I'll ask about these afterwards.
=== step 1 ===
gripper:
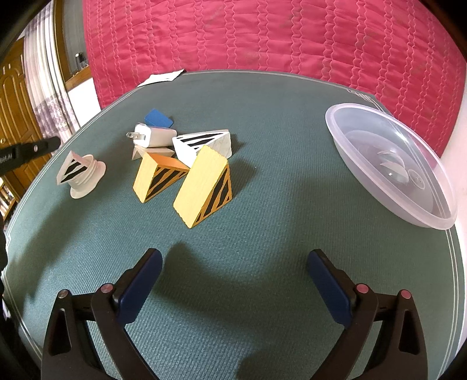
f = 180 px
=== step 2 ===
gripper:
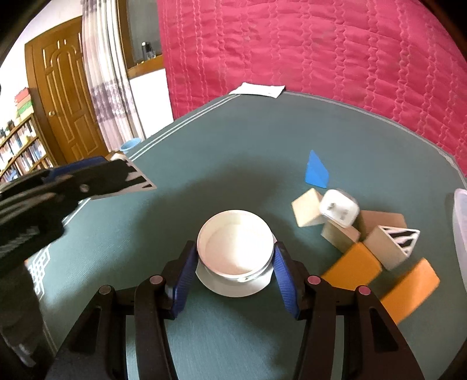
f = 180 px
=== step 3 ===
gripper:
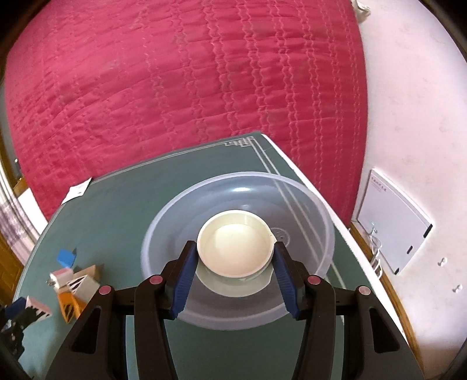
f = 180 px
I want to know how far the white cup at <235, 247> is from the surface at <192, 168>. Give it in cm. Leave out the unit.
32.5
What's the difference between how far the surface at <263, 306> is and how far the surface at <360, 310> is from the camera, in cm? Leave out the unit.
8.3
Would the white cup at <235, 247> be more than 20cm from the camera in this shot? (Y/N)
N
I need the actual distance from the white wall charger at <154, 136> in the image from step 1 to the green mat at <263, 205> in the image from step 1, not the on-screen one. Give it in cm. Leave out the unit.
13.0
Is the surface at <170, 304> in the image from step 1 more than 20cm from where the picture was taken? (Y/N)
N
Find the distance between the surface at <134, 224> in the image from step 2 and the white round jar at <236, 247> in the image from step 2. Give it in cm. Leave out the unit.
12.1
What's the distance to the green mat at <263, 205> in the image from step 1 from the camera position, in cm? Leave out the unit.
14.6
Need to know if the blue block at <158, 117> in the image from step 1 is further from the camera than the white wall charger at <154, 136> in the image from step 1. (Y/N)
Y
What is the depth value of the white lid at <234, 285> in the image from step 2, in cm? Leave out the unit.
11.0
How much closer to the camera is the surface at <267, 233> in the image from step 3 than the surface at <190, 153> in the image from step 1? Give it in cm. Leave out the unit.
3.6
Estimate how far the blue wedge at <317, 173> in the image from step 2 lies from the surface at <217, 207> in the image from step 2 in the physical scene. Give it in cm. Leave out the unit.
11.0
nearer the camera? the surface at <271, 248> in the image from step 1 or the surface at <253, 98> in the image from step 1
surface at <271, 248> in the image from step 1
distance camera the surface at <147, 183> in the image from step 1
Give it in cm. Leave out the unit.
14.9
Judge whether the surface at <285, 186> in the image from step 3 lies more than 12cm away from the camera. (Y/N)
Y
